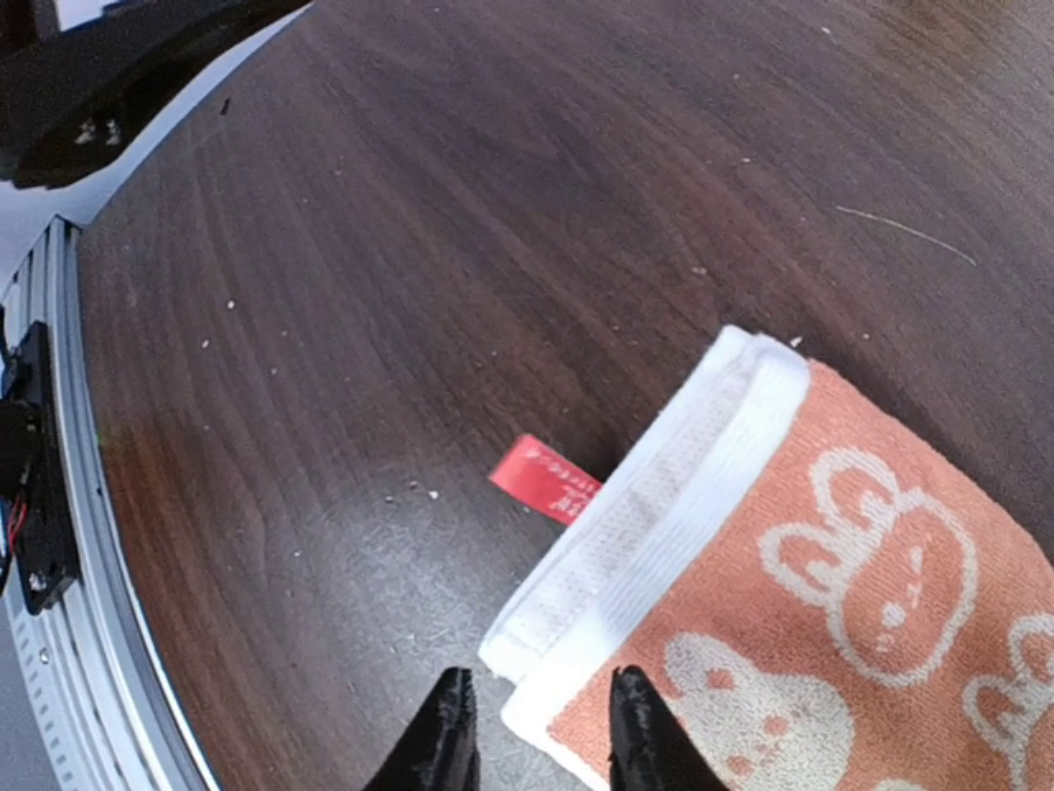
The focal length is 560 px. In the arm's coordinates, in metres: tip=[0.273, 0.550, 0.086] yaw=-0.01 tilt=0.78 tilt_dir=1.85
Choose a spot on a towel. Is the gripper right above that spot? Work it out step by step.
Towel: pixel (835, 610)
Spot straight below the gripper: (591, 656)
Gap right in the picture ≈ 0.063 m
Gap up in the picture ≈ 0.008 m
Picture right, in the arm's axes = (cos(yaw), sin(yaw)) = (cos(-0.01), sin(-0.01)) = (1.000, -0.010)
Picture up, in the arm's axes = (-sin(yaw), cos(yaw)) = (0.010, 1.000)
Move = gap right × picture right + gap up × picture up = 0.063 × (1.000, -0.010) + 0.008 × (0.010, 1.000) = (0.063, 0.007) m
Target = tip + move = (0.273, 0.550) + (0.063, 0.007) = (0.336, 0.557) m
Length of the move = √(0.063² + 0.007²) = 0.063 m
Lined up (within 0.02 m)? 0.063 ≥ 0.02, so no
